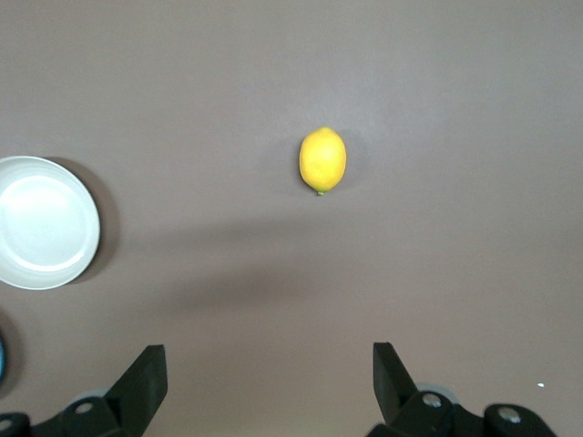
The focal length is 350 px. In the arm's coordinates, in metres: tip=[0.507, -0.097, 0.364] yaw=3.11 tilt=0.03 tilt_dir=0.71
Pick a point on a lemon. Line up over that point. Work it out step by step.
Lemon: at (322, 150)
Going straight down, the gripper lands at: (289, 225)
Offset right in the picture ≈ 0.046 m
Offset up in the picture ≈ 0.106 m
Picture right, in the arm's axes = (cos(yaw), sin(yaw)) = (cos(3.11), sin(3.11)) = (-1.000, 0.032)
Picture up, in the arm's axes = (-sin(yaw), cos(yaw)) = (-0.032, -1.000)
Move = offset right × picture right + offset up × picture up = 0.046 × (-1.000, 0.032) + 0.106 × (-0.032, -1.000) = (-0.049, -0.105) m
Goal = tip + move = (0.507, -0.097) + (-0.049, -0.105) = (0.458, -0.202) m
Distance to move = √((-0.049)² + (-0.105)²) = 0.116 m
Lined up before moving (within 0.02 m)? 0.116 ≥ 0.02, so no
